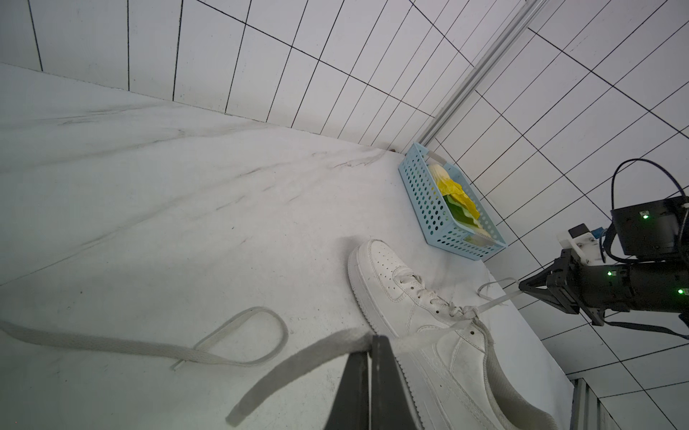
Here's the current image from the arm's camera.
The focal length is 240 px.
How much distance separates the camera from the spot at column 404, row 267? ~33.7 cm
How much distance separates the camera from the spot at column 365, row 340? ~9.0 cm
How much distance separates the camera from the spot at column 556, row 93? ~56.6 cm
How much distance separates the camera from the spot at column 284, row 152? ~43.5 cm
How much distance separates the camera from the spot at column 385, row 239? ~45.5 cm
How much distance separates the camera from the spot at column 229, row 414? ~19.3 cm
How far away from the viewer does the spot at column 478, row 34 sit? ~58.0 cm
